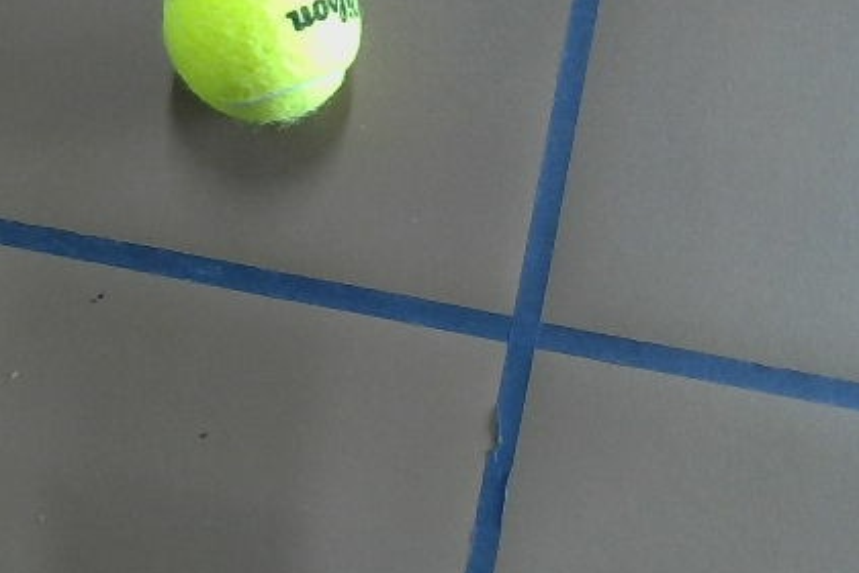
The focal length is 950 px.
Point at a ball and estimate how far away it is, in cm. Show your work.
Location: (260, 3)
Edge pixels: (164, 19), (360, 19)
Apparent size = 360 - 164 = 196 px
Actual size ≈ 6.5 cm
Distance from the camera = focal length * actual size / apparent size = 950 * 6.5 / 196 = 31.5 cm
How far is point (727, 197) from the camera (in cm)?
35.6
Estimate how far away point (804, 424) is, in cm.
35.0
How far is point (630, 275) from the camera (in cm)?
35.5
